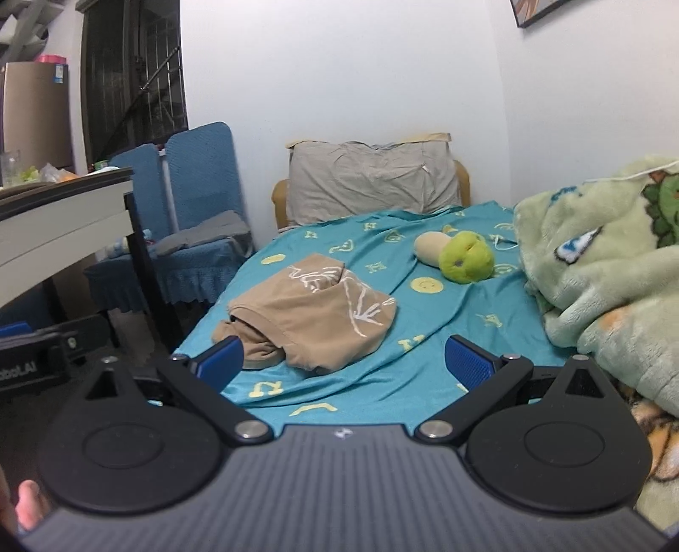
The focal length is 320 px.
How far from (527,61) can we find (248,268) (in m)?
1.305

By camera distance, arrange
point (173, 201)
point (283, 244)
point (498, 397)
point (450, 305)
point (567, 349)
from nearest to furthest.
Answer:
point (498, 397), point (567, 349), point (450, 305), point (283, 244), point (173, 201)

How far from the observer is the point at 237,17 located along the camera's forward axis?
115.5 centimetres

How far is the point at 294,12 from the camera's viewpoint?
1142mm

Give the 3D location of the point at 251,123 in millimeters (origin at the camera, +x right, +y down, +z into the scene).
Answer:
(-445, -672, 1355)

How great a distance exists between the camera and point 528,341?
41.4cm

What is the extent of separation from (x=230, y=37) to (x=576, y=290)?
67.05 inches

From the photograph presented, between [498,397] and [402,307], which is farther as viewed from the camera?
[402,307]

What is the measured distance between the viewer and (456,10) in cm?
107.0

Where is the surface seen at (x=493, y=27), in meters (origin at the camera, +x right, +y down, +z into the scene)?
(0.710, -1.122, 1.048)

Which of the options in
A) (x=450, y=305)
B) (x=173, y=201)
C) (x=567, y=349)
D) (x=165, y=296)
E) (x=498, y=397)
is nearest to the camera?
(x=498, y=397)

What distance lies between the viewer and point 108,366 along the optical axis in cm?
7.0

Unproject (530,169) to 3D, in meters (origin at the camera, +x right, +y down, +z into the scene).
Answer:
(0.797, -0.404, 1.127)

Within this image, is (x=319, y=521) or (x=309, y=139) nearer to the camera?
(x=319, y=521)

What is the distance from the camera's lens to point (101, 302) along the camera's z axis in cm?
118.3

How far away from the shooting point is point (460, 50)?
1.150 metres

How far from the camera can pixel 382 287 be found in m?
0.629

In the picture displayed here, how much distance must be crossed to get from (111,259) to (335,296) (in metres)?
1.193

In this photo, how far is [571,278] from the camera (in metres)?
0.315

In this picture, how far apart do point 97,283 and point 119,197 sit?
0.702 m

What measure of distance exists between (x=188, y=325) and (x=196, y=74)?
1.295m

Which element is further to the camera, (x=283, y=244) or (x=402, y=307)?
(x=283, y=244)

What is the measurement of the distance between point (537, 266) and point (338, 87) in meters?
1.216
